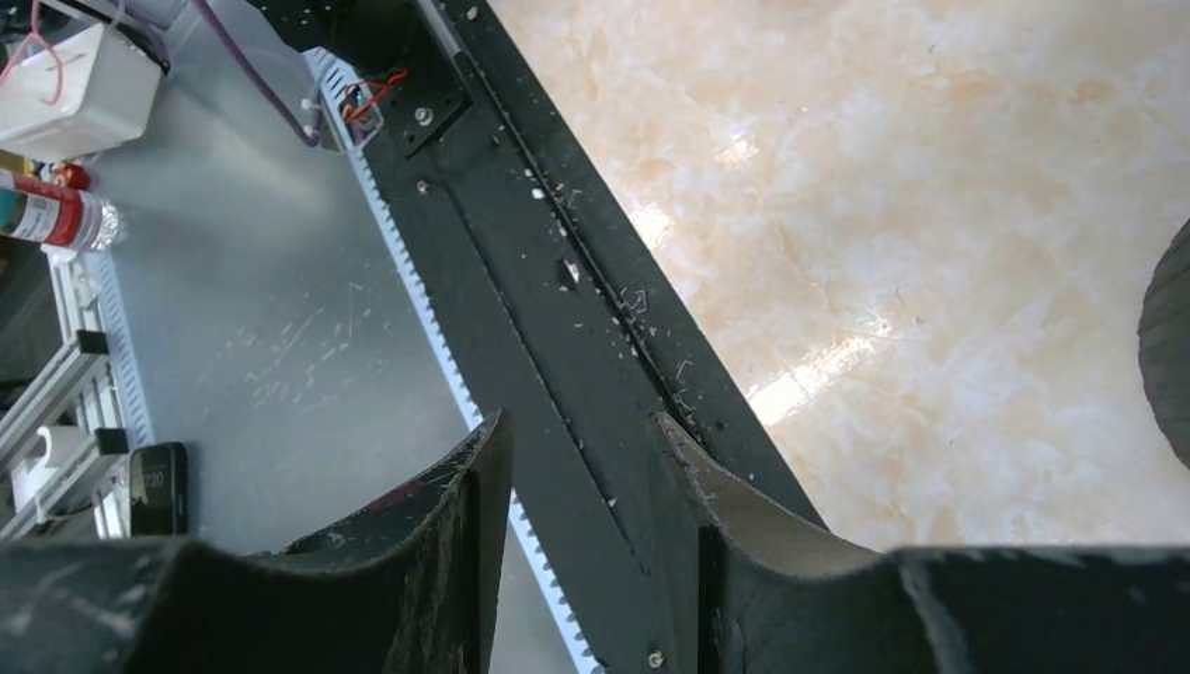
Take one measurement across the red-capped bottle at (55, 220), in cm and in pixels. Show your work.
Real span ≈ 5.9 cm
Edge pixels: (50, 243), (63, 187)
Span in pixels = √((63 − 50)² + (243 − 187)²) = 57 px
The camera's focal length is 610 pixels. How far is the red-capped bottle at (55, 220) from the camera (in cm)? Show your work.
Distance from the camera = focal length × real span ÷ span in pixels = 610 × 5.9 ÷ 57 = 63.1 cm
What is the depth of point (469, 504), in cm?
9.1
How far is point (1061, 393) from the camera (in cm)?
26.3
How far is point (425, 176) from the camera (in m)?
0.452
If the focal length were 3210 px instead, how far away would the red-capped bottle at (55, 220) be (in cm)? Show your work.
Distance from the camera = focal length × real span ÷ span in pixels = 3210 × 5.9 ÷ 57 = 332.3 cm
